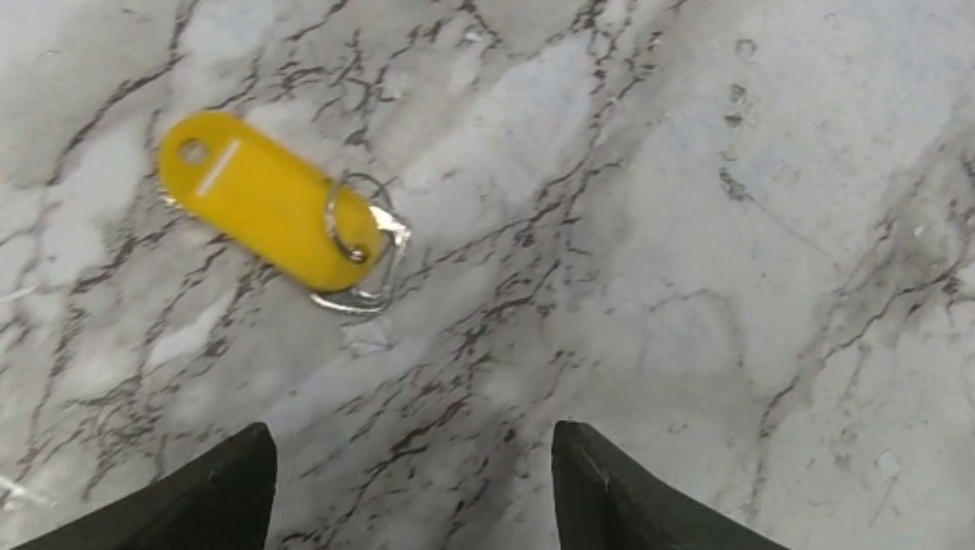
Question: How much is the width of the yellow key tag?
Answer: 2.2 centimeters

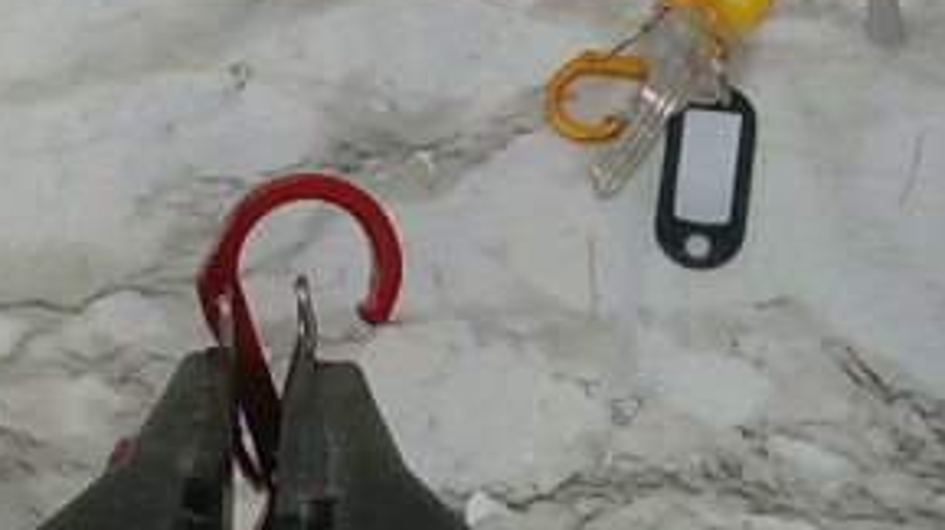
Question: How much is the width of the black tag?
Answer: 2.1 centimeters

